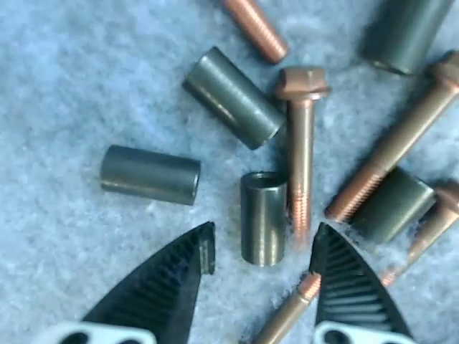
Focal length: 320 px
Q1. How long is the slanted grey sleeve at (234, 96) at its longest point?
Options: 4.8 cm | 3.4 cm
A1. 3.4 cm

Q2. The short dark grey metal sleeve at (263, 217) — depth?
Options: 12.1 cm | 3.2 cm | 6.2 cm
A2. 12.1 cm

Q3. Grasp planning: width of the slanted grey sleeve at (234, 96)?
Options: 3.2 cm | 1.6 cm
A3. 1.6 cm

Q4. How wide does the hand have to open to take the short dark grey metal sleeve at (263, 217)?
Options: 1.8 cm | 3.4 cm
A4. 1.8 cm

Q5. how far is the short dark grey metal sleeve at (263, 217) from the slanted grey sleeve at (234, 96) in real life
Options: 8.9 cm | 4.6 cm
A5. 4.6 cm

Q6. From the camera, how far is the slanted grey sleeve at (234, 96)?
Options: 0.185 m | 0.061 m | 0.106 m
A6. 0.106 m

